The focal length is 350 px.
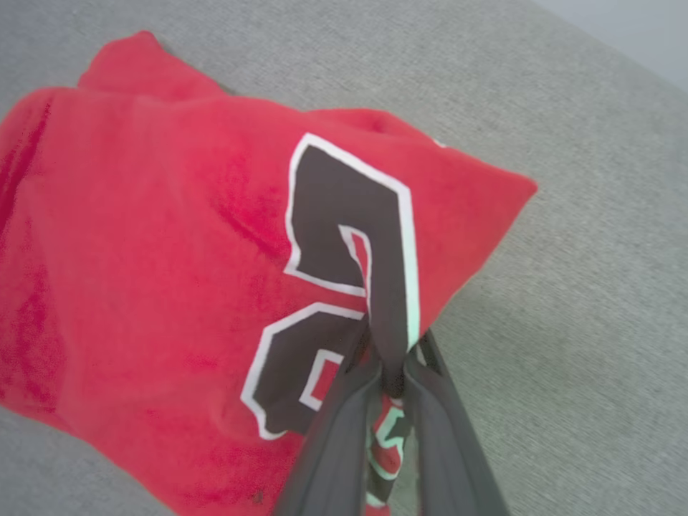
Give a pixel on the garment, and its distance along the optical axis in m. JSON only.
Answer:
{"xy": [145, 237], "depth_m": 0.170}

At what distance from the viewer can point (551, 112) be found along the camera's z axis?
0.191 meters

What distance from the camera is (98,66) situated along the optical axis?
0.194m

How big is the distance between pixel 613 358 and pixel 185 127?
0.742 ft

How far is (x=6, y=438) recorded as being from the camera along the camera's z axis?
0.174m

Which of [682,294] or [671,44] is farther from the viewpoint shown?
[671,44]

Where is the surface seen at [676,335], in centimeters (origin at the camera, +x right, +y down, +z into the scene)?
(16.8, 4.0, 15.6)

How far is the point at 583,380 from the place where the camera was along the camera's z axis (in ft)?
0.504

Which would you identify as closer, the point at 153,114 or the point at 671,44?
the point at 153,114

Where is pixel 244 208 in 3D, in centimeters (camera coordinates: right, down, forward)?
(-4.2, -2.1, 15.7)

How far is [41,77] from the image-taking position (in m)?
0.208

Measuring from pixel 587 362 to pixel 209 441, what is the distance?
0.174m

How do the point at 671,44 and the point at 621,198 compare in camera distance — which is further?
the point at 671,44

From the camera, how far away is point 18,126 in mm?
182

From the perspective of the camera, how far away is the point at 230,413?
0.153m

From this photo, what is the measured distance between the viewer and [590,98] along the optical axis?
0.195 m

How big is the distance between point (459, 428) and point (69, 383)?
7.04 inches

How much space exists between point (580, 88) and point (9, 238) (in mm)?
319
